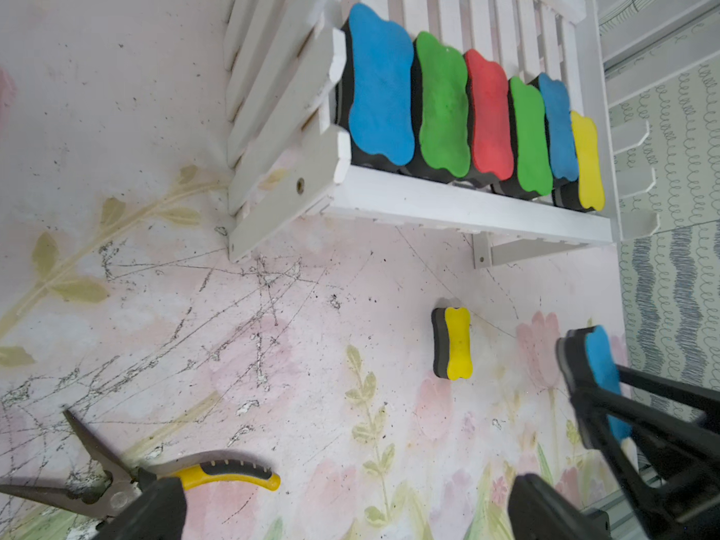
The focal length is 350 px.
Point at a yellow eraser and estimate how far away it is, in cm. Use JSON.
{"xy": [456, 345], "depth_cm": 36.0}
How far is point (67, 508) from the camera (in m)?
0.20
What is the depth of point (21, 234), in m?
0.21
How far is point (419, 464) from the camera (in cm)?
34.7
